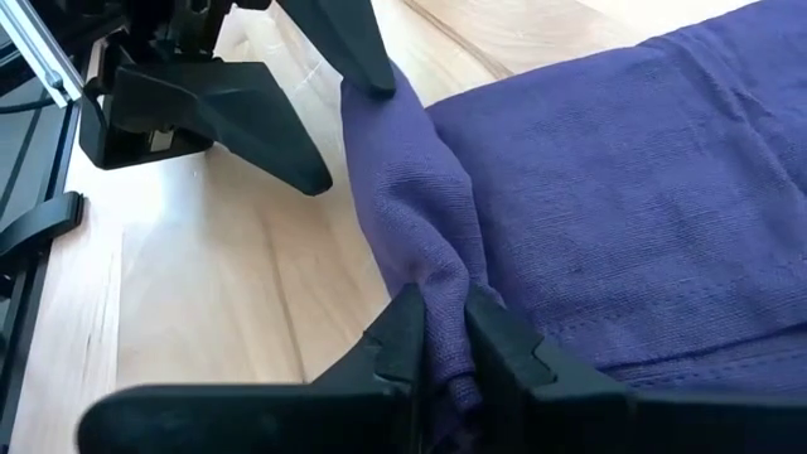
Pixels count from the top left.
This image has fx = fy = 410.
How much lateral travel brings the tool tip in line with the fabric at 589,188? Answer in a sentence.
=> The off-center distance of the fabric at 589,188 from the gripper centerline is 4.5 centimeters right.
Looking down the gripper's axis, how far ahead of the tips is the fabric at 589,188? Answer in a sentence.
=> In the pointing direction, the distance still to close between the jaws and the fabric at 589,188 is 2.5 centimeters.
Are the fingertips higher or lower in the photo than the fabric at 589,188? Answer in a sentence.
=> The fingertips are lower in the photo.
